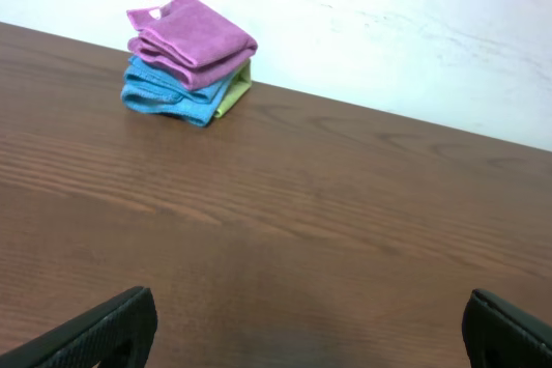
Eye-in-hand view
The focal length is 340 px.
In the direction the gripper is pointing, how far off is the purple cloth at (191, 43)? 0.372m in the pointing direction.
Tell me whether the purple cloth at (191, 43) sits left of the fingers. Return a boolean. true
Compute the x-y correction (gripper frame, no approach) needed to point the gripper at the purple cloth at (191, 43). It's 0.142m to the left and 0.050m up.
